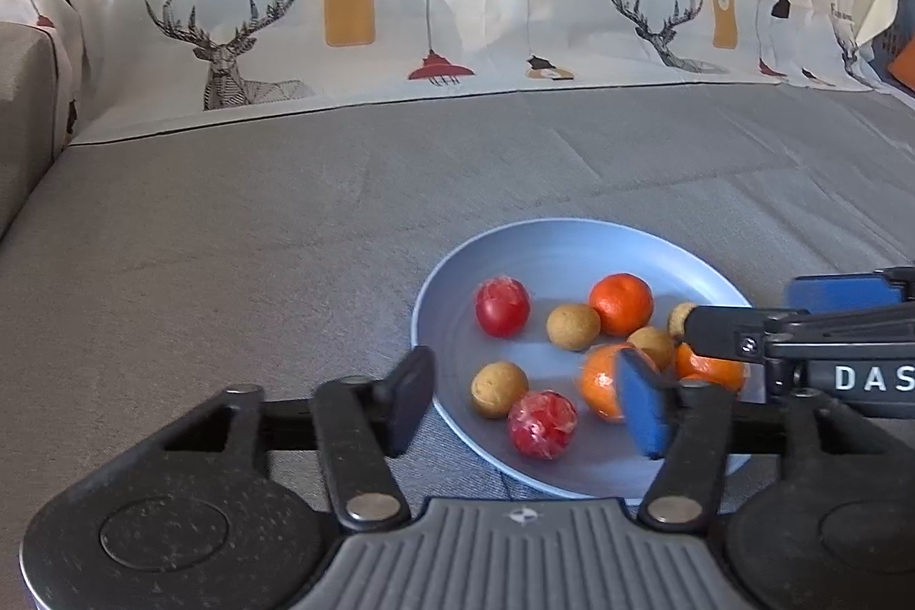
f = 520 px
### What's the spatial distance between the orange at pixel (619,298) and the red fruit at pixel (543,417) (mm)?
about 93 millimetres

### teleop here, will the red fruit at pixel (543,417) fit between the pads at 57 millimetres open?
yes

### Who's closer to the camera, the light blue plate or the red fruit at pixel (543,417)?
the red fruit

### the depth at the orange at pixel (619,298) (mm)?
about 280 millimetres

